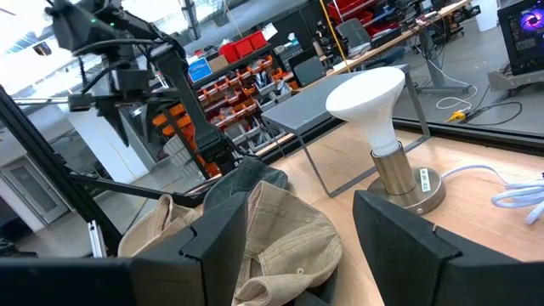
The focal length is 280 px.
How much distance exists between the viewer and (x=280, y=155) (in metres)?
0.789

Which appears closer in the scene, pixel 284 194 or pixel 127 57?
pixel 284 194

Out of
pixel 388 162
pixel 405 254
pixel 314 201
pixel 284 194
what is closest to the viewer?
pixel 405 254

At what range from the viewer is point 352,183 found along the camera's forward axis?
1.548ft

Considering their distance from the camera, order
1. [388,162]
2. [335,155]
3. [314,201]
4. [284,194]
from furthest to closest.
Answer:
[335,155], [314,201], [284,194], [388,162]

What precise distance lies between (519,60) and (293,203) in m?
2.579

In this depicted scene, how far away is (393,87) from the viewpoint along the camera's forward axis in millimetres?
285

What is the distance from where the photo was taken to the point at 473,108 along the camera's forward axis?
90.33 inches

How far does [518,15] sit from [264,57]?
74.10 inches

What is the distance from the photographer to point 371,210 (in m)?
0.089

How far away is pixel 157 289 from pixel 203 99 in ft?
8.331

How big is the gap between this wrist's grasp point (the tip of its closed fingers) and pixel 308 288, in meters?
0.240

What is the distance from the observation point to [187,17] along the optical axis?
437.9cm

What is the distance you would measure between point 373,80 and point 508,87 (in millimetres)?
2573

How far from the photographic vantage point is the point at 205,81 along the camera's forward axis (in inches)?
94.70

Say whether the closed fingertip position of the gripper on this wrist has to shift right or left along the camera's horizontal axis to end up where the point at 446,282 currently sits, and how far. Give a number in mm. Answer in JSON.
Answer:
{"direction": "right", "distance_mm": 26}

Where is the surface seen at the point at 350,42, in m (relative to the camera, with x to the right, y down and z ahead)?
(0.960, -1.398, 3.375)

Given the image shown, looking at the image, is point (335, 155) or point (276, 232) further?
point (335, 155)

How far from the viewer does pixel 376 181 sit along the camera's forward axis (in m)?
0.407

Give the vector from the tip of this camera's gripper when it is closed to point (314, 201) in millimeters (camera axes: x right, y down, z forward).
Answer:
(63, 63, 372)

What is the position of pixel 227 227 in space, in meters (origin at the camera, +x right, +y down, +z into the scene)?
(-0.013, 0.020, 0.075)

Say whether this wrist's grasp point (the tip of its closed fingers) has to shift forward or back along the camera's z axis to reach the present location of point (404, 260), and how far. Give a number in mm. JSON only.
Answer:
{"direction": "back", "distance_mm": 38}

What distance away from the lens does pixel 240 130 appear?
2.625 meters

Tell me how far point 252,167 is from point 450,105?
2585mm

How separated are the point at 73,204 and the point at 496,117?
2565mm

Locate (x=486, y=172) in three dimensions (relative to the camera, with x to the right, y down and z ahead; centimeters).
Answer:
(26.7, 2.2, 33.8)

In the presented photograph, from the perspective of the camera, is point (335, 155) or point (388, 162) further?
point (335, 155)
